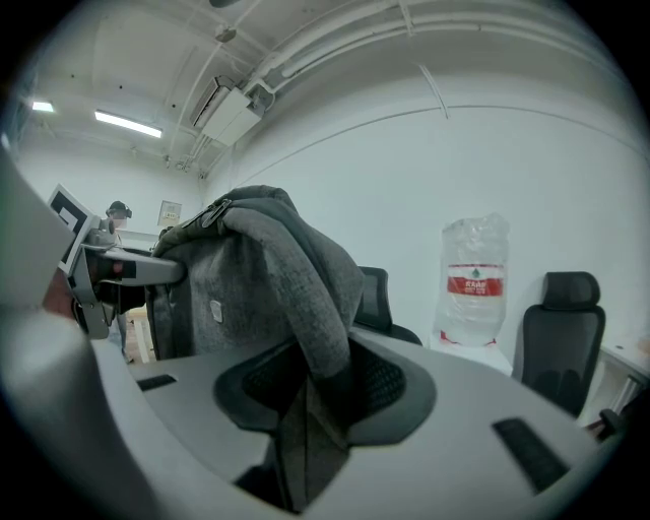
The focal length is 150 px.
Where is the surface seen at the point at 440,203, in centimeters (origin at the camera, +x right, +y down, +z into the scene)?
(44.0, -21.6, 50.2)

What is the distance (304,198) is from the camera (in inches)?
34.47

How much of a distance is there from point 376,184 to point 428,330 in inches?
25.87

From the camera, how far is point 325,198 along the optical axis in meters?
0.794

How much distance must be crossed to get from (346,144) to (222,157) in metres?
2.211

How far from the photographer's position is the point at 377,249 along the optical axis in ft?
2.071

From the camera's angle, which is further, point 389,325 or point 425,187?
point 425,187

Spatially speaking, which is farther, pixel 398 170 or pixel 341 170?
pixel 341 170

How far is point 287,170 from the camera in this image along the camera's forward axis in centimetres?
98.8

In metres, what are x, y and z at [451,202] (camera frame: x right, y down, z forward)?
(0.478, -0.217, 0.479)

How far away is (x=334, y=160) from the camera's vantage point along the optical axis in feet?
2.560

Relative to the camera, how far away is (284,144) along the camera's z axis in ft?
3.447

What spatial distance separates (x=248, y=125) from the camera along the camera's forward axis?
116.9 cm

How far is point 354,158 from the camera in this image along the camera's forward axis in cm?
71.4

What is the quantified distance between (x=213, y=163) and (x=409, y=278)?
3.039 m

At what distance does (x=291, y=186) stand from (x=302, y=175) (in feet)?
0.328

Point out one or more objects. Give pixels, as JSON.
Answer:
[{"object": "bag", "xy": [255, 264]}]

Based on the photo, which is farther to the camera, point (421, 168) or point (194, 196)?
point (194, 196)
